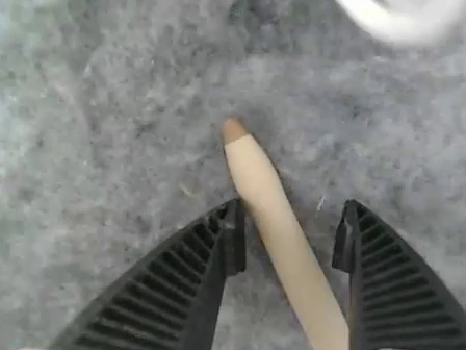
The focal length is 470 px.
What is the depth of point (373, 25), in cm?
12.1
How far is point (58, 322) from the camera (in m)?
0.13
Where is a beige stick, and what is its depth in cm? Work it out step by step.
Location: (265, 202)
Edge pixels: (272, 261), (309, 244)
Apparent size = √((309 − 272)² + (261 − 244)²) = 41 px
Actual size ≈ 1.1 cm
Distance = focal length × actual size / apparent size = 470 × 1.1 / 41 = 12.6 cm
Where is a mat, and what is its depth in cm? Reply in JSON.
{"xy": [76, 77], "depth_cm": 12.4}
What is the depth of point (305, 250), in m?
0.12
